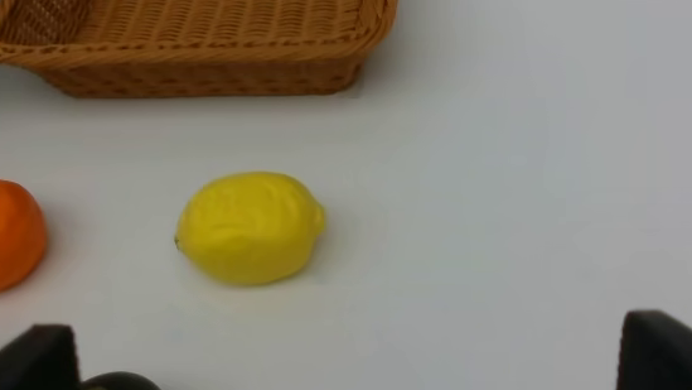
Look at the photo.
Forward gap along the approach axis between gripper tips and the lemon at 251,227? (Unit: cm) 27.7 centimeters.
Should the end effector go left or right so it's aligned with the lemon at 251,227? Left.
